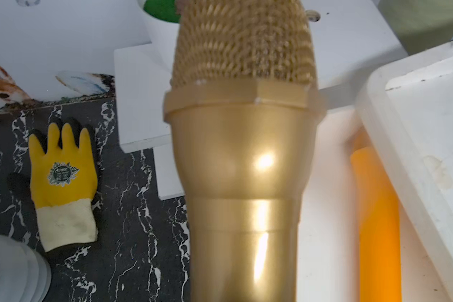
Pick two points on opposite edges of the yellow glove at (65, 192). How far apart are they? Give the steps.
Physical size ≈ 21.2 cm
Edge pixels: (53, 123), (74, 243)
Size in pixels = √((74 - 53)² + (243 - 123)²) = 122 px
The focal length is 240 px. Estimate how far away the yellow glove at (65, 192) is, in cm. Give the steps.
Distance = focal length · physical size / size in pixels = 240 · 21.2 / 122 = 41.7 cm
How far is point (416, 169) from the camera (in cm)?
18.0
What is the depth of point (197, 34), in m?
0.063
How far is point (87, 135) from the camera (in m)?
0.437
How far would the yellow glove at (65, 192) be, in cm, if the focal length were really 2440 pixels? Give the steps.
Distance = focal length · physical size / size in pixels = 2440 · 21.2 / 122 = 424.0 cm
